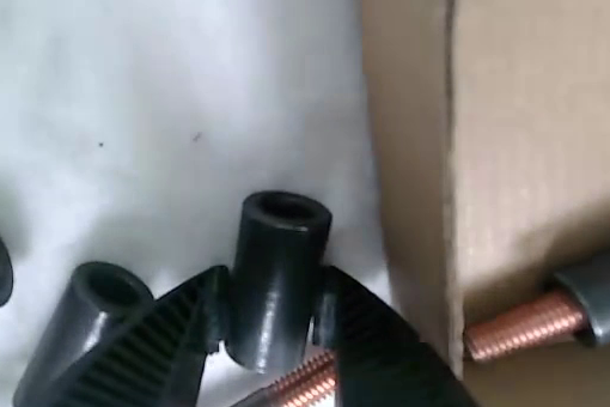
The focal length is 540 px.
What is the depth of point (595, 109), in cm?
12.3
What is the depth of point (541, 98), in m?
0.12
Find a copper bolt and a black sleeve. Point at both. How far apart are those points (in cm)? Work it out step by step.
Copper bolt: at (298, 383), depth ≈ 13.7 cm
Black sleeve: at (274, 268), depth ≈ 11.7 cm
Gap across the image ≈ 3.2 cm
Depth gap = 13.7 - 11.7 = 2.0 cm
Total distance = sqrt(gap across the image^2 + depth gap^2) = sqrt(3.2^2 + 2.0^2) = 3.8 cm
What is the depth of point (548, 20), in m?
0.11
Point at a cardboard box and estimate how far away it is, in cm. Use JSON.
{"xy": [406, 150], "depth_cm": 10.3}
